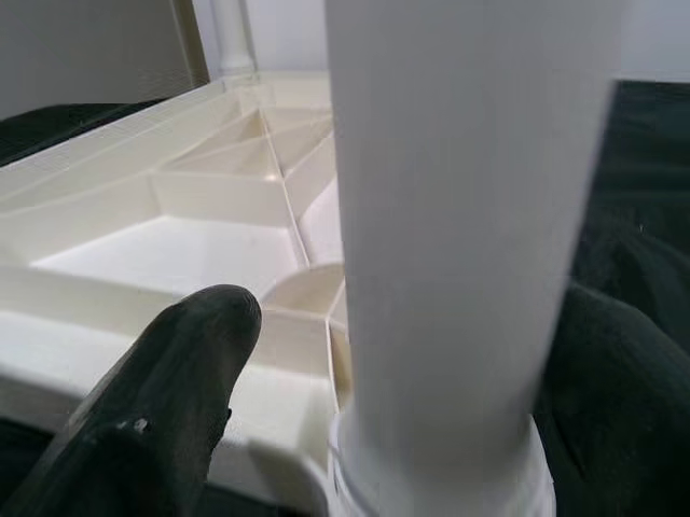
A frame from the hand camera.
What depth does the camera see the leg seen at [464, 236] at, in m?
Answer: The distance between the lens and the leg seen at [464, 236] is 0.057 meters.
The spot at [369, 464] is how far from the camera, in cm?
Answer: The z-distance from the camera to the spot at [369, 464] is 7.9 centimeters.
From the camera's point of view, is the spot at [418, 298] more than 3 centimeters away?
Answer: Yes.
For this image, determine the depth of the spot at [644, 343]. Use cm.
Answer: Along the camera's viewing axis, the spot at [644, 343] is 6.6 centimeters out.
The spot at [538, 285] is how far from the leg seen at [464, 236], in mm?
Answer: The direct distance between the leg seen at [464, 236] and the spot at [538, 285] works out to 12 millimeters.
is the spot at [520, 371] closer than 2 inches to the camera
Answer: No.
